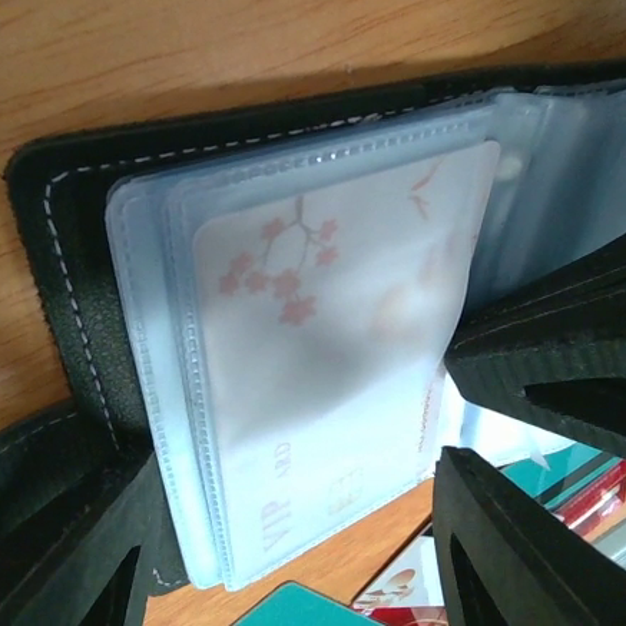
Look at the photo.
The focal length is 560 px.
Which of the white card @ <333, 285> or the teal credit card @ <294, 605> survives longer if the picture is cropped downward from its top?
Answer: The teal credit card
If the white card @ <333, 285> and the teal credit card @ <294, 605> were lined up directly in front of the lens without changing how far each is from it, which would be at least partly hidden, the white card @ <333, 285> or the teal credit card @ <294, 605>?
Answer: The teal credit card
Considering only the white card @ <333, 285> and the teal credit card @ <294, 605>, is the teal credit card @ <294, 605> in the foreground or the background?
Answer: The background
